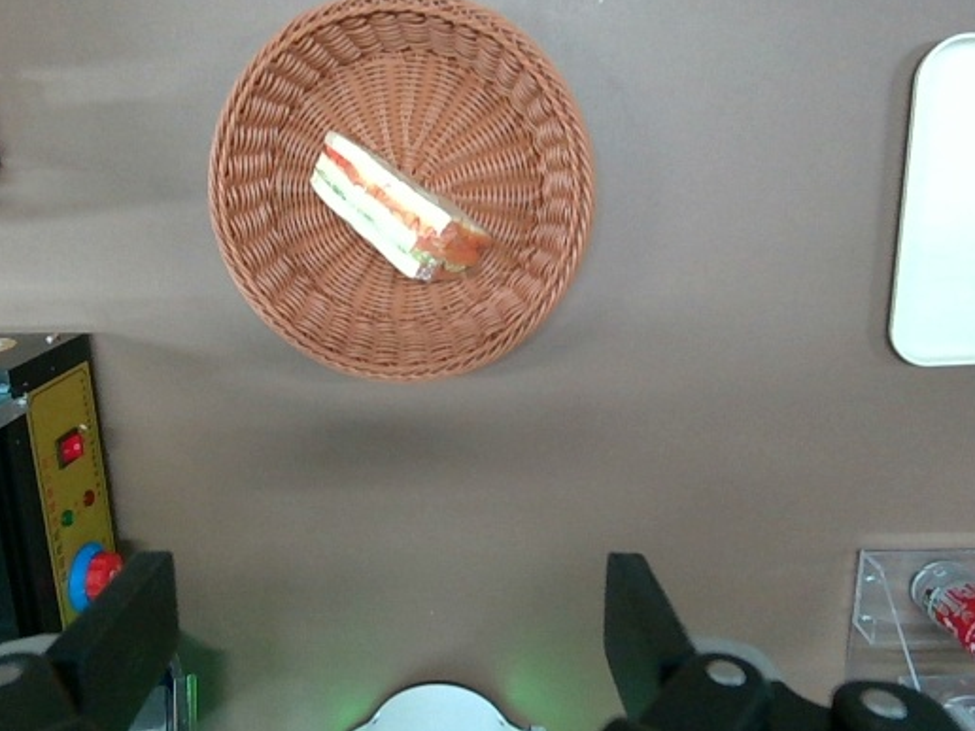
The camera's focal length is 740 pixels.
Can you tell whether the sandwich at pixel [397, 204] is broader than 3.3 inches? Nope.
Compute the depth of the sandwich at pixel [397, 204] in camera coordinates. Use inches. 20.2 inches.
